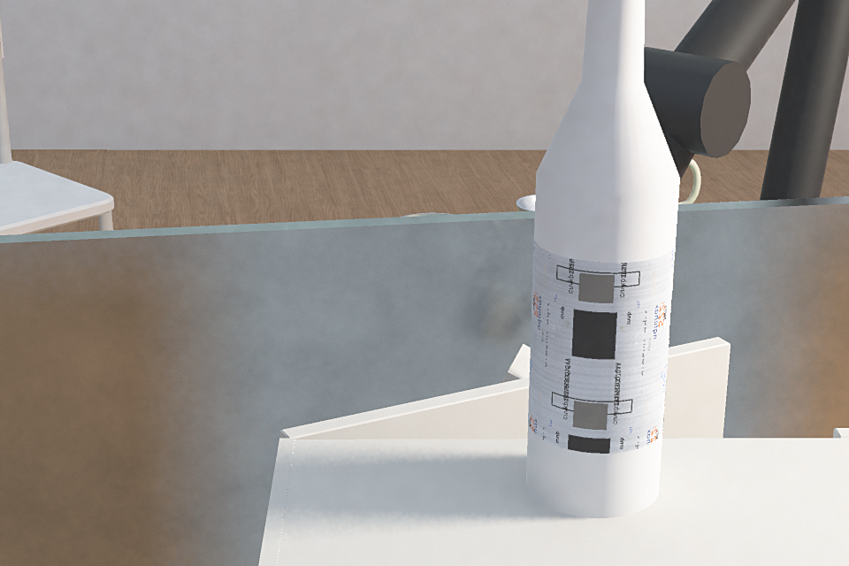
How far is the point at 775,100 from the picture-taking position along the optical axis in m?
5.13

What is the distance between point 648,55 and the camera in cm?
118.5

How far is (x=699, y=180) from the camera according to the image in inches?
82.37

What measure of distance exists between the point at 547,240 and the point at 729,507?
0.19 metres

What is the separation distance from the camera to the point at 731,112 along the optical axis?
1172 mm

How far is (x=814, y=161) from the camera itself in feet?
4.88

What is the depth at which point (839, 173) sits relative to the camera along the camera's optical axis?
4.93 meters

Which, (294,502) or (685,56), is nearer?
(294,502)

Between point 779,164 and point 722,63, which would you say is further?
point 779,164

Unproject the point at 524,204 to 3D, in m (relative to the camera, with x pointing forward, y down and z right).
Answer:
(2.134, -0.112, 0.143)

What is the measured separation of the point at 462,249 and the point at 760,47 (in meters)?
0.30

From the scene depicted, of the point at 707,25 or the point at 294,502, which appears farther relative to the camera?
the point at 707,25

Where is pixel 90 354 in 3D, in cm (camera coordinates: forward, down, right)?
(125.3, 6.0, -28.0)

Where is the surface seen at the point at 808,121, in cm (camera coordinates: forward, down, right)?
(147.8, -15.9, 38.0)

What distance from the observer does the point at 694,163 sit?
2084 millimetres

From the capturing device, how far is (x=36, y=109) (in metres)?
5.10

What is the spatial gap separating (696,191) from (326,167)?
296.4 centimetres

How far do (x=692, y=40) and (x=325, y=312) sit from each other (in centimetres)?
37.9

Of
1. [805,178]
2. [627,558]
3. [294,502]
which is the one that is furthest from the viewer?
[805,178]

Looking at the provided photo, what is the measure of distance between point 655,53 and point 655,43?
13.022 feet

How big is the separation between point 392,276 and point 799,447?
0.46 metres

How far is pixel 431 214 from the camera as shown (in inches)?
80.64

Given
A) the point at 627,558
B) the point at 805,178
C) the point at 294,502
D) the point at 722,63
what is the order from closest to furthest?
the point at 627,558 → the point at 294,502 → the point at 722,63 → the point at 805,178
